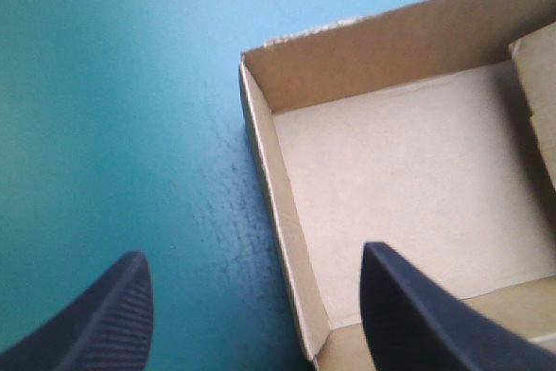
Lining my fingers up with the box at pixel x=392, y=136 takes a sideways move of 4.8 in to the right.
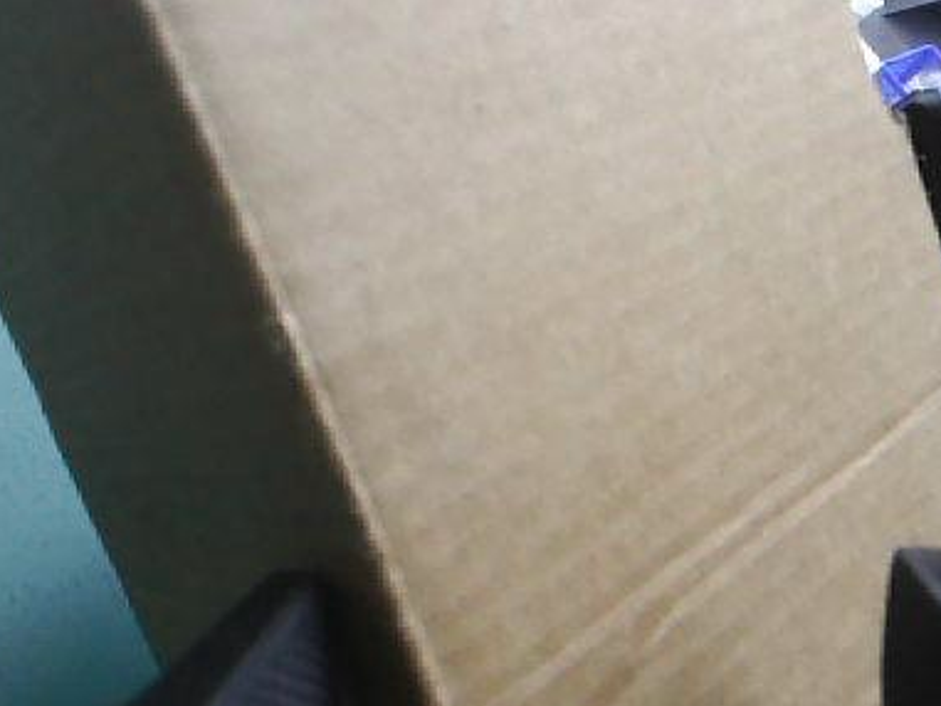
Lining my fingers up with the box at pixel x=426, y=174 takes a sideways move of 0.7 in to the left.
